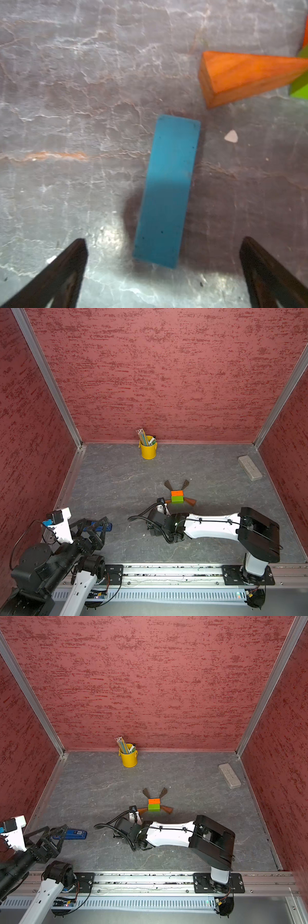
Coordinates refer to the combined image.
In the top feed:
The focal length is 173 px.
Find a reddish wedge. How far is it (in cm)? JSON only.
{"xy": [246, 75], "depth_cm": 9.8}
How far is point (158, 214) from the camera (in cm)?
11.1
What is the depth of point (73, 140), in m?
0.138
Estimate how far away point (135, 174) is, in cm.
13.0
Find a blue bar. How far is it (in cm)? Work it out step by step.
Position in the image: (168, 191)
Edge pixels: (145, 187), (188, 195)
Span in pixels = sqrt((188 - 145)**2 + (195 - 187)**2) = 44 px
Physical span ~ 2.9 cm
Distance = focal length * physical span / span in pixels = 173 * 2.9 / 44 = 11.4 cm
